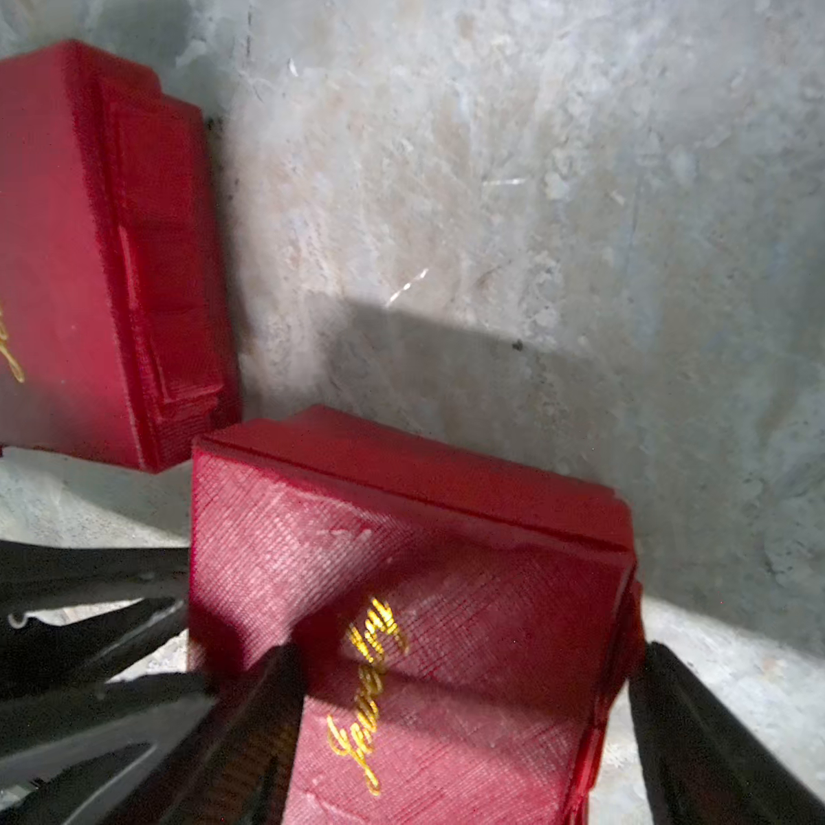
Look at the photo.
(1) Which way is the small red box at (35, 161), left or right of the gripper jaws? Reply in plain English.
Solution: With respect to the fingers, the small red box at (35, 161) is located on the left.
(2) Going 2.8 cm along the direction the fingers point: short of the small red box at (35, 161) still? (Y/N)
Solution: Y
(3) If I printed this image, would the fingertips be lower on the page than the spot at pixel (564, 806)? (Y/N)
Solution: N.
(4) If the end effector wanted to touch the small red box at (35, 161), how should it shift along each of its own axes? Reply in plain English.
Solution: The hand-frame displacement from the fingertips to the small red box at (35, 161) is 9.2 cm left, 8.8 cm up and 4.8 cm forward.
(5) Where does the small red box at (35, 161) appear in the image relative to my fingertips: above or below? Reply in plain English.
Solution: In the image, the small red box at (35, 161) is above the fingertips.
